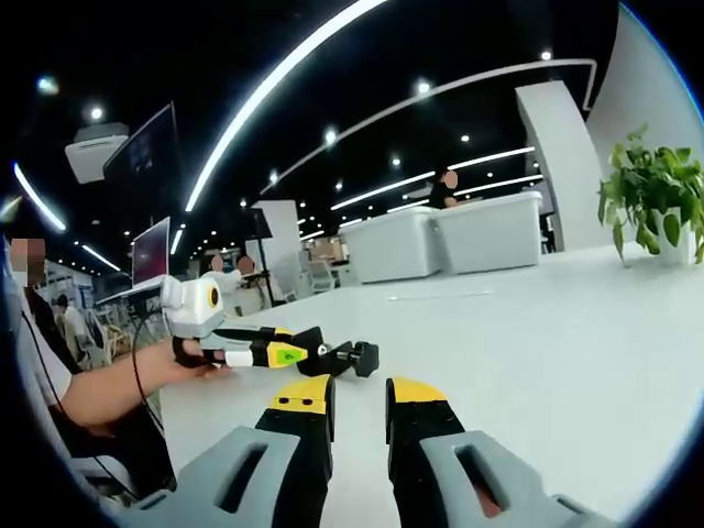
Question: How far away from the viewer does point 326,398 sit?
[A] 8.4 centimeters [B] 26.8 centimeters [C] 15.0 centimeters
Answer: A

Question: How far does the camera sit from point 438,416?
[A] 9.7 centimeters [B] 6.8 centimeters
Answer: B

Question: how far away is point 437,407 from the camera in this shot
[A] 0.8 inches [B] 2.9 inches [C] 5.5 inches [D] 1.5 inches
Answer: B

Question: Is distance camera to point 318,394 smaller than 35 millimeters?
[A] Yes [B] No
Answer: B

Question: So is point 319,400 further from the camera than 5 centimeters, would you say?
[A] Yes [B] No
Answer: A

